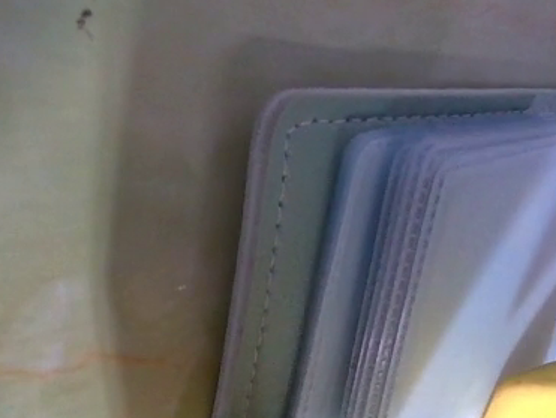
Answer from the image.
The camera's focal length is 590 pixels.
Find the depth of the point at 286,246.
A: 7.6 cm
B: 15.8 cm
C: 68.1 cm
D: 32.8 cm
A: 7.6 cm
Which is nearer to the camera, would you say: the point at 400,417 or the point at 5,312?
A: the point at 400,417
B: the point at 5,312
B: the point at 5,312
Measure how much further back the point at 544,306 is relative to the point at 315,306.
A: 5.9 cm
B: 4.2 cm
B: 4.2 cm
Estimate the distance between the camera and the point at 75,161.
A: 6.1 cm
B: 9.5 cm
A: 6.1 cm
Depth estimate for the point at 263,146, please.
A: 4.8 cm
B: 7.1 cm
B: 7.1 cm
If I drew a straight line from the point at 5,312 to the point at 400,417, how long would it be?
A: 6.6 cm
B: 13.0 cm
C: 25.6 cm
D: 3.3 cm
A: 6.6 cm
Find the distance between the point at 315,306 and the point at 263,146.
2.5 cm
